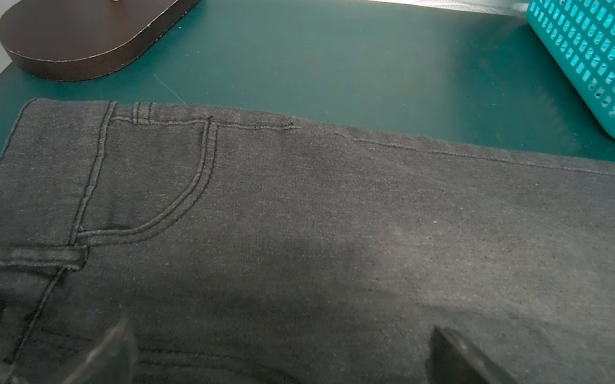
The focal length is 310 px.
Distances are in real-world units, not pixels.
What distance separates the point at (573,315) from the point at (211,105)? roughly 24.9 cm
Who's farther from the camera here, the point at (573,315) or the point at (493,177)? the point at (493,177)
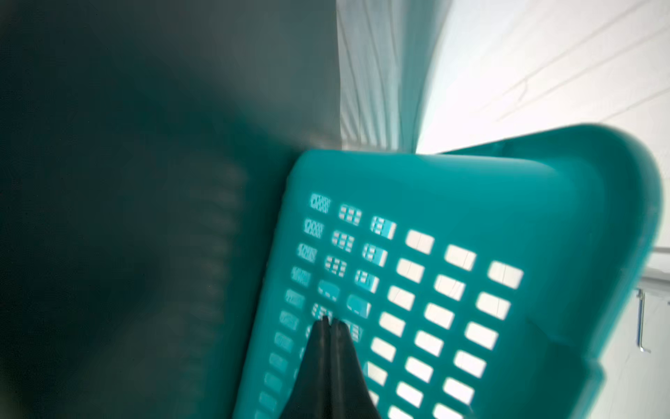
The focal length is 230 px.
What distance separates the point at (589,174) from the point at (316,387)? roughly 10.2 cm
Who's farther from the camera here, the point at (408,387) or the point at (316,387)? the point at (408,387)
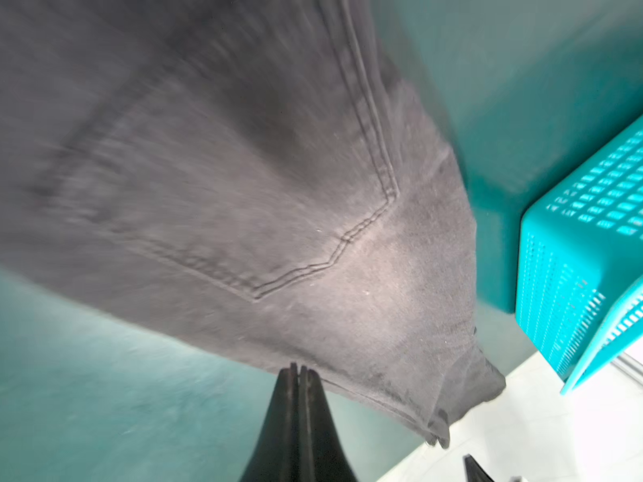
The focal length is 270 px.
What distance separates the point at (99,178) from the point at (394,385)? roughly 38.0 cm
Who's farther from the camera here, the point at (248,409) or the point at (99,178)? the point at (248,409)
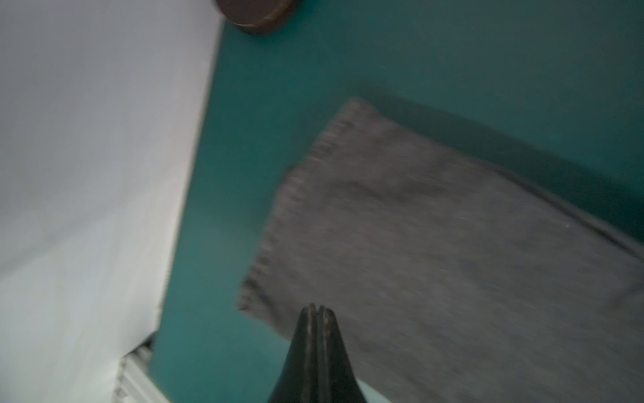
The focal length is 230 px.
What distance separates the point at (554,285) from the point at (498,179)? roughly 7.4 cm
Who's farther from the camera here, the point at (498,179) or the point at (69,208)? the point at (69,208)
